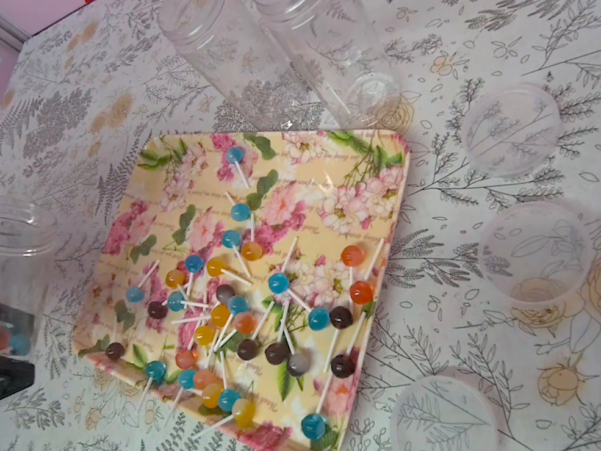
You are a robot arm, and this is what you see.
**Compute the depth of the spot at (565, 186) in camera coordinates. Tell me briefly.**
The spot at (565, 186) sits 9 inches from the camera.

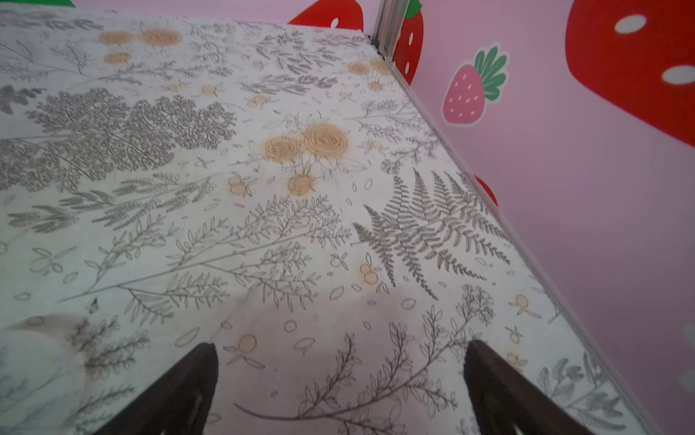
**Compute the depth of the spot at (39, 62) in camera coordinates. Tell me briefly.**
The spot at (39, 62) sits 8 inches from the camera.

